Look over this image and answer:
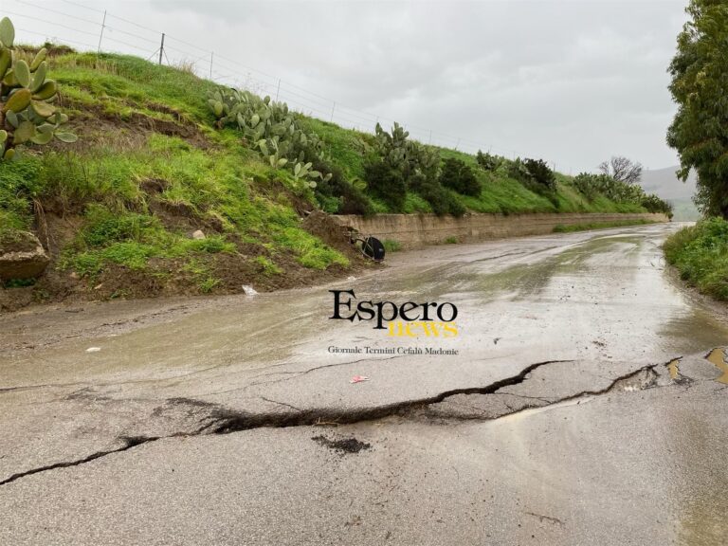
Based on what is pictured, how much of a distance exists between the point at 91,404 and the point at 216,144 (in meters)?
12.1

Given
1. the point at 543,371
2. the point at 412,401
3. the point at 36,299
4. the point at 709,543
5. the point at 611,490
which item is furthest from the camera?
the point at 36,299

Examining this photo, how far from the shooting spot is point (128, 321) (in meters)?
6.49

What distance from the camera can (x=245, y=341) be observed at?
551 centimetres

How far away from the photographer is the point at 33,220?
7957mm

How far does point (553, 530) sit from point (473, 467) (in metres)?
0.59

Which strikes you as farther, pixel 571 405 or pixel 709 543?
pixel 571 405

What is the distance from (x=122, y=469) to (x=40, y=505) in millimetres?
412

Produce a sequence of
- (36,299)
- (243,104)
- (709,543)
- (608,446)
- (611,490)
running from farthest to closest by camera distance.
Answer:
(243,104) → (36,299) → (608,446) → (611,490) → (709,543)

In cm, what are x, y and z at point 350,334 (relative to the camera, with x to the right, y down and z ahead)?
(-16, 71, 581)

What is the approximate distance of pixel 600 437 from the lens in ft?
10.4

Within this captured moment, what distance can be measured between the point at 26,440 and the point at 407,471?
7.41ft

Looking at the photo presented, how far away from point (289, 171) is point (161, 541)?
518 inches

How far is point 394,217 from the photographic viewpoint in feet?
59.0

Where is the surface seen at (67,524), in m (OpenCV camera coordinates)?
(-1.32, 1.12, 2.22)

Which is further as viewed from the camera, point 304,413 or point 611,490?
point 304,413

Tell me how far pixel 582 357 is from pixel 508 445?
2.09 m

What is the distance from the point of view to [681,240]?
1384 centimetres

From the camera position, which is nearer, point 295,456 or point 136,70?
point 295,456

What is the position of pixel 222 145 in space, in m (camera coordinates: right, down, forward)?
(-4.13, -3.72, 14.54)

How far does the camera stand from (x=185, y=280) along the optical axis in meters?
8.41

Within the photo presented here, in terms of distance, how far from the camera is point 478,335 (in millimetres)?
5668

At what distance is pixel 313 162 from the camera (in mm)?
16250
